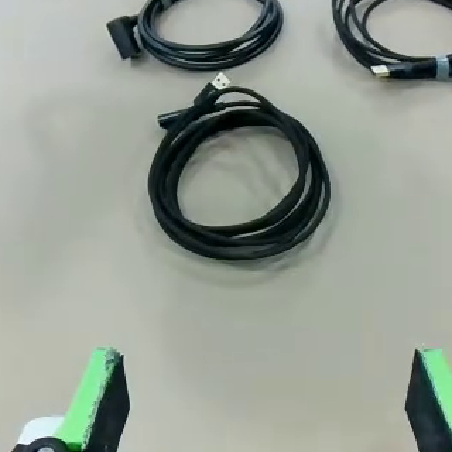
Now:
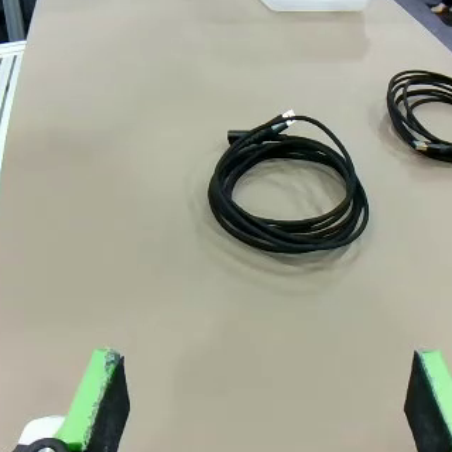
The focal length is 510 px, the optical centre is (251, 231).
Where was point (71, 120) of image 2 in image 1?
[0, 147]
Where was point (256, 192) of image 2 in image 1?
[204, 184]
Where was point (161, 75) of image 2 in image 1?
[81, 58]
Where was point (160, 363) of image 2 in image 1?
[143, 416]
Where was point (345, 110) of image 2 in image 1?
[289, 41]
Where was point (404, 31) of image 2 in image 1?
out of view
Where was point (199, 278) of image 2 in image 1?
[162, 310]
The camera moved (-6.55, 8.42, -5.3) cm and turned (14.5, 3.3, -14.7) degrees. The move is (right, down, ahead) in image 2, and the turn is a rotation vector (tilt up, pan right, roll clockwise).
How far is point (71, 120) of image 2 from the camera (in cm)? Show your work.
In image 1: (0, 147)
Lens distortion: too large to triangulate
Estimated depth ≈ 49.9 cm
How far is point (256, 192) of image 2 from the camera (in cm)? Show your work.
In image 1: (204, 184)
Lens distortion: small
Without the rotation = (204, 184) rotated by (-14.5, -3.3, 14.7) degrees = (171, 298)
Parallax in y = 298 - 192 = 106 px
Pixels from centre = 298 - 231 = 67 px
Depth = (focal length · move down - pixels from centre · move ahead) / parallax = (510 · 8.42 - 67 · (-5.3)) / 106 = (4294.2 - (-355.1)) / 106 = 4649.3 / 106 = 43.9 cm
